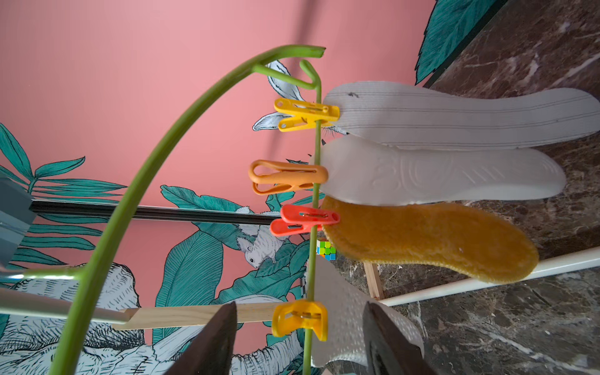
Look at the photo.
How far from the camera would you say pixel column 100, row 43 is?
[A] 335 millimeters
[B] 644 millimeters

A

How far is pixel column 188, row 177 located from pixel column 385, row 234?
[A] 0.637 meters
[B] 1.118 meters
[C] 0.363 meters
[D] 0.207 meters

A

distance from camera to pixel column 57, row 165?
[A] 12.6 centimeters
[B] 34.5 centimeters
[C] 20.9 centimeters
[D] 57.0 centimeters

D

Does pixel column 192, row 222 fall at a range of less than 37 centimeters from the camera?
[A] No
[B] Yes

A

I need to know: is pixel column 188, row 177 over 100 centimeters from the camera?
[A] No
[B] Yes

A

